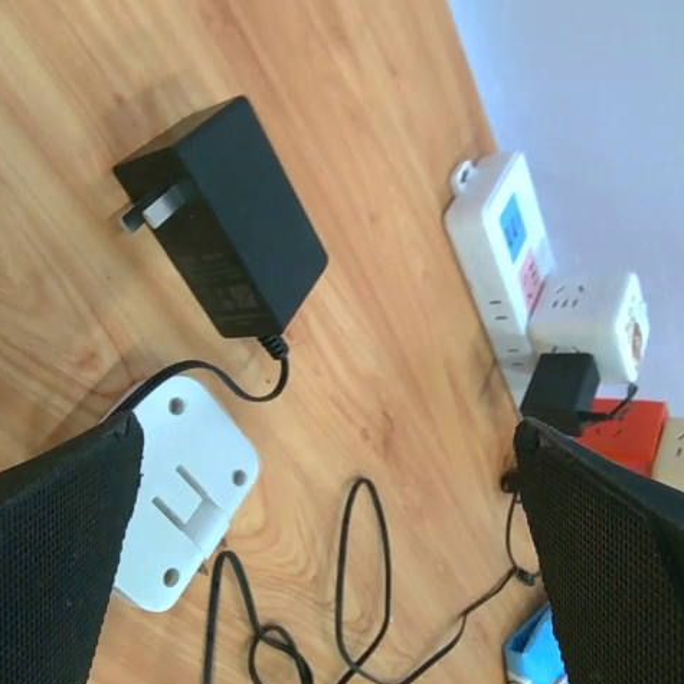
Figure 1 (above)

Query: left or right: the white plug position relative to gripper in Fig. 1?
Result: Left
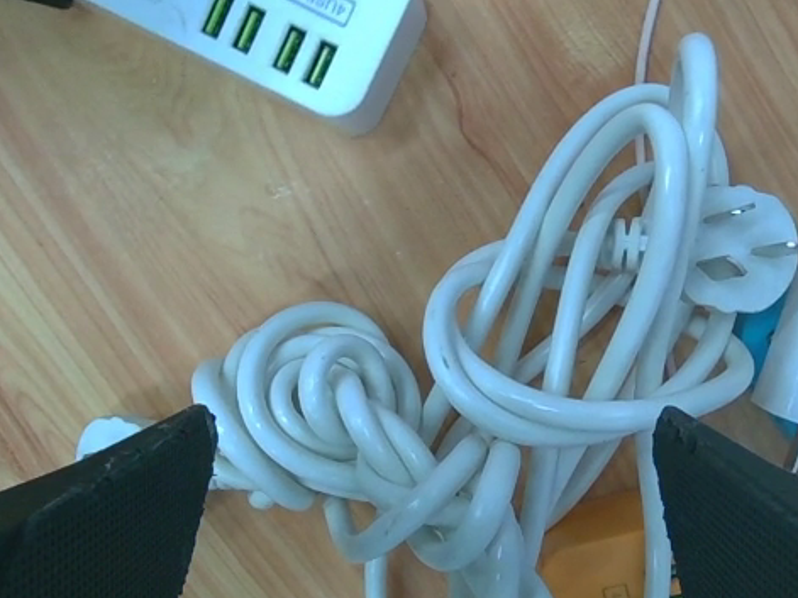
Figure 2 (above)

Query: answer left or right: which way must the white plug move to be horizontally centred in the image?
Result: Left
